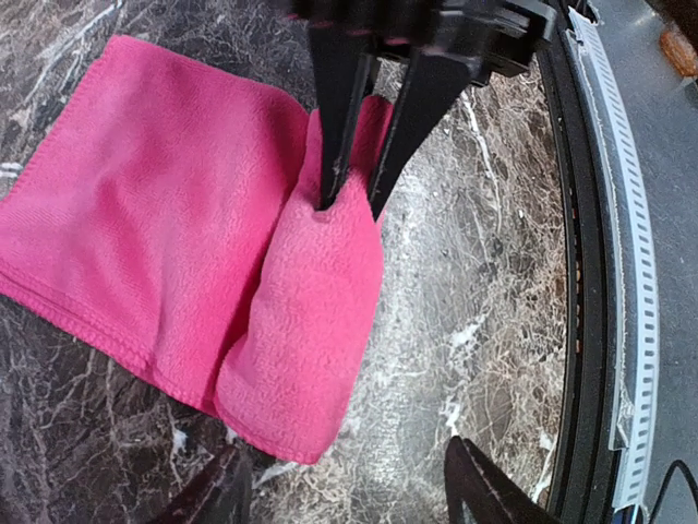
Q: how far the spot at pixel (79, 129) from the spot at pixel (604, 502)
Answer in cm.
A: 41.5 cm
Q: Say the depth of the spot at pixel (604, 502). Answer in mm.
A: 190 mm
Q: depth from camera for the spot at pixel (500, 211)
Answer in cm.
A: 21.5 cm
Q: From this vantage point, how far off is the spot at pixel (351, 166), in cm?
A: 14.2 cm
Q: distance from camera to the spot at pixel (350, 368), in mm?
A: 131 mm
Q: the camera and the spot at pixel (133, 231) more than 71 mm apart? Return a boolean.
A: true
